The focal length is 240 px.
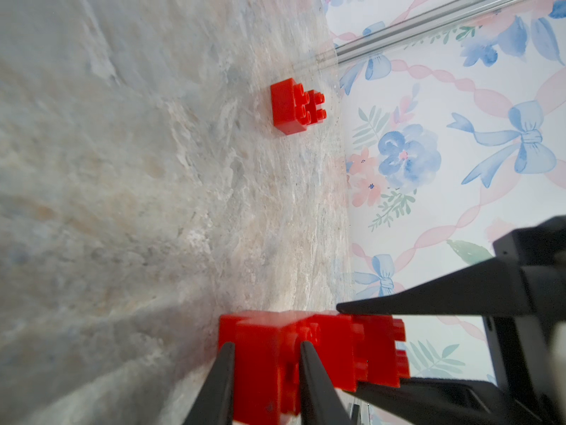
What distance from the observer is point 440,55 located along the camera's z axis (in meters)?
0.61

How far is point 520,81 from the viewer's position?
0.56m

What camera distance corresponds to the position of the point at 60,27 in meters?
0.06

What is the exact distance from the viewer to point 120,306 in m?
0.07

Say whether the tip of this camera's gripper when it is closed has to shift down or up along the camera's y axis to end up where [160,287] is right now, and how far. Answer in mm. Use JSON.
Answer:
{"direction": "up", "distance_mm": 26}

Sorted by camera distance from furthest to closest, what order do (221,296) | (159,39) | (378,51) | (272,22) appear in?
(378,51), (272,22), (221,296), (159,39)

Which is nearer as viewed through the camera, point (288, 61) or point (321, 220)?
point (288, 61)

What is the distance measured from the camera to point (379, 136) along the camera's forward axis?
64.7 centimetres

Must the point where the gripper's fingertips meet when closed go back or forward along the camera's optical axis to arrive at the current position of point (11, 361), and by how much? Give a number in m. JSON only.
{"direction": "back", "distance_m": 0.047}

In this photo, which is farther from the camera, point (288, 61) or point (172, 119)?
point (288, 61)

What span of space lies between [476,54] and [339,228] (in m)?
0.51

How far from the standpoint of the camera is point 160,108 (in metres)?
0.09

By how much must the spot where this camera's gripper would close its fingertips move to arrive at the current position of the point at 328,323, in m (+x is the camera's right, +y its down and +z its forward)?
(0.029, 0.001, 0.028)

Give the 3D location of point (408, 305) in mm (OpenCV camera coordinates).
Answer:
(58, 41, 115)

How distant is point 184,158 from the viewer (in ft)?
0.33

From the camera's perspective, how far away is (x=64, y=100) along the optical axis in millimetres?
61

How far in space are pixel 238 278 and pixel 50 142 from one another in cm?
9.6

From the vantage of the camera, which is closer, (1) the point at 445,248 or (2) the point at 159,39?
(2) the point at 159,39

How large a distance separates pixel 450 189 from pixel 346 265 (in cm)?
31.9

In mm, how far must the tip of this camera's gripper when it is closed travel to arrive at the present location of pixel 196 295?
37

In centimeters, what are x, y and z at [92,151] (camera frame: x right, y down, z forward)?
(-5.6, -1.7, 6.6)

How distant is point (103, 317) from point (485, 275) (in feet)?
0.45

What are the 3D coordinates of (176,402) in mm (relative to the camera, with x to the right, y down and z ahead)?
(-40, 67, 86)

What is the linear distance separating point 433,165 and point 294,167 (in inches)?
20.03

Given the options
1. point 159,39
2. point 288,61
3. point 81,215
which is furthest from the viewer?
point 288,61

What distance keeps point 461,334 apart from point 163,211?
0.72 m

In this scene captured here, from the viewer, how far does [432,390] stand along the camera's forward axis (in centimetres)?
12.9
